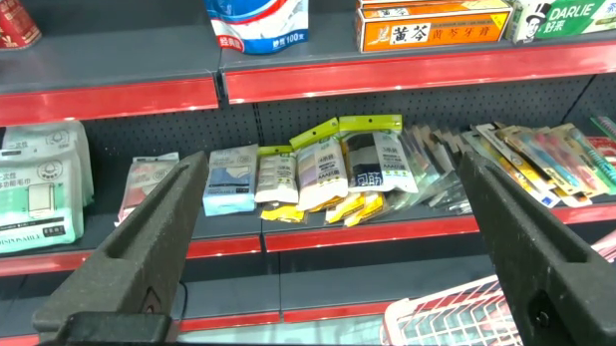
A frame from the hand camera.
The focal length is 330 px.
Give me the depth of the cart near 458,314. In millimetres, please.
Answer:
936 millimetres
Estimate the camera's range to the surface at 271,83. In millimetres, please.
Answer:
407 millimetres
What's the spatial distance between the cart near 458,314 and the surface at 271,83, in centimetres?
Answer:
88 centimetres
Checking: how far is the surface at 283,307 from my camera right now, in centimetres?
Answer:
100 centimetres
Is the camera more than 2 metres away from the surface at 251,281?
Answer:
no
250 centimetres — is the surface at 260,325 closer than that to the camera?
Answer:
yes
